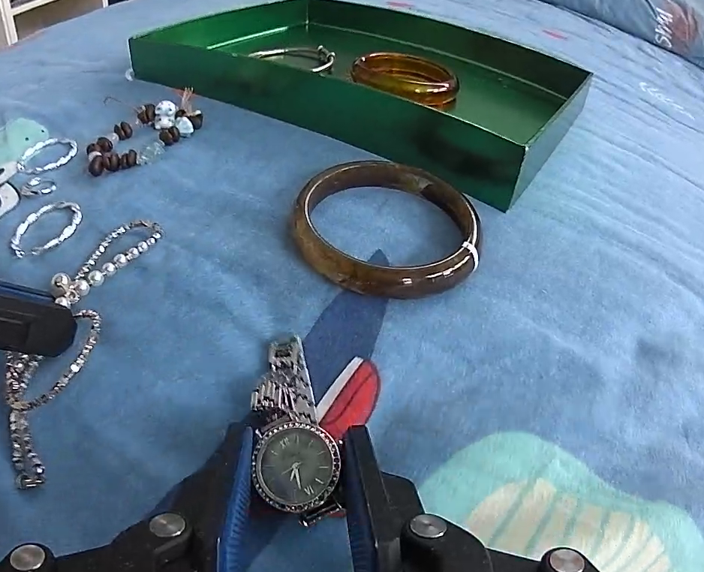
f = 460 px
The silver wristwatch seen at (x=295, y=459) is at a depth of 105 millimeters.
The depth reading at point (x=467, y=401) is 135 millimeters.
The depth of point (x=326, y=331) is 149 millimeters.
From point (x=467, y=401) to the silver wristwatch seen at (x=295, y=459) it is 57 millimeters.
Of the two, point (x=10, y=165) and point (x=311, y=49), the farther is point (x=311, y=49).
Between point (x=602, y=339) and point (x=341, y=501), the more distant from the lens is point (x=602, y=339).
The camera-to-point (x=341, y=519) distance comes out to 108 millimeters.
